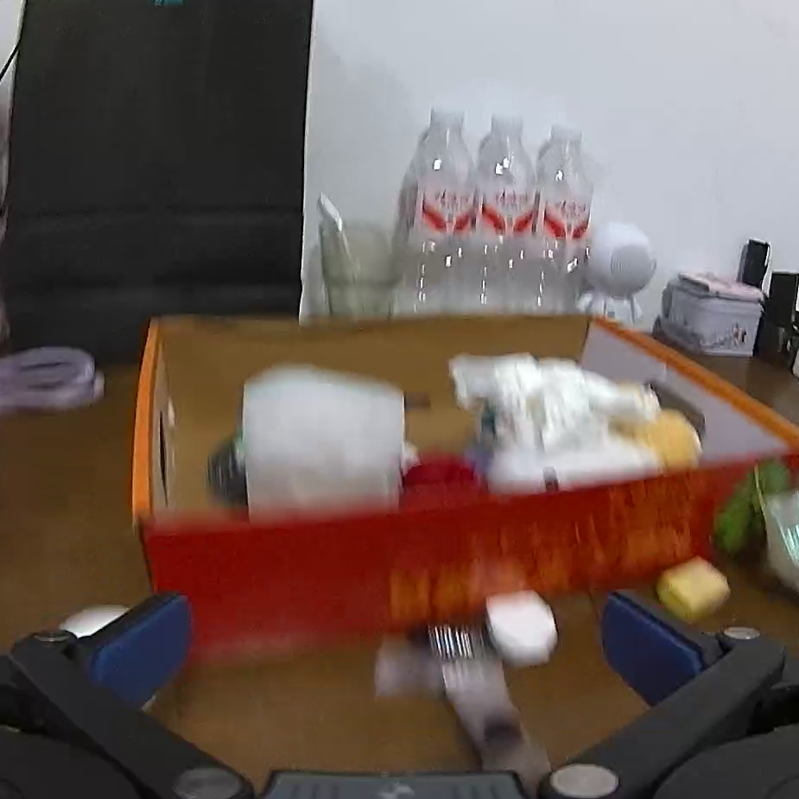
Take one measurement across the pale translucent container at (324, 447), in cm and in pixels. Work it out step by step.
Physical size: about 6.9 cm
Edges: (238, 441), (405, 433)
Apparent size = sqrt((405 - 238)^2 + (441 - 433)^2) = 167 px
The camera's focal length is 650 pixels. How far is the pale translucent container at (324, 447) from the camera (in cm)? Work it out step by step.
Depth = focal length * physical size / apparent size = 650 * 6.9 / 167 = 26.9 cm
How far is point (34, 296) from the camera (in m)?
0.473
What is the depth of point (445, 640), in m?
0.253
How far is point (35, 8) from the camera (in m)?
0.377
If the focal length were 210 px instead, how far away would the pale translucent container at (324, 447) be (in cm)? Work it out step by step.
Depth = focal length * physical size / apparent size = 210 * 6.9 / 167 = 8.7 cm
